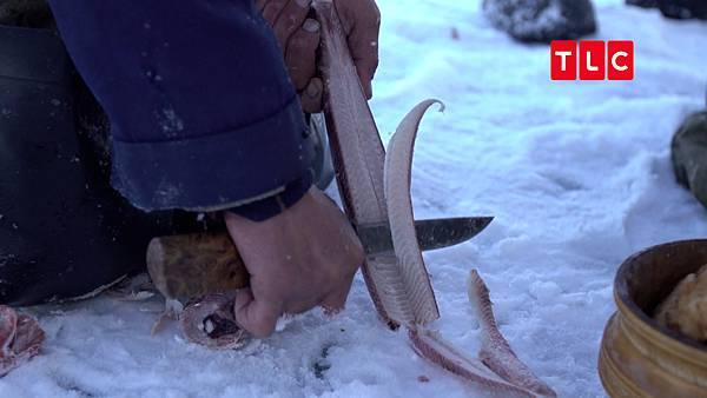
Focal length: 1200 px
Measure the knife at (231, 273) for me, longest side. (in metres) around 0.248 metres
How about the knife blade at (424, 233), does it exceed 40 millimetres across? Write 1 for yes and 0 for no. 0
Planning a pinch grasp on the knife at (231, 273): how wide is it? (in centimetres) around 4.2 centimetres
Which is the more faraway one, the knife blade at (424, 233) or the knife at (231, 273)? the knife blade
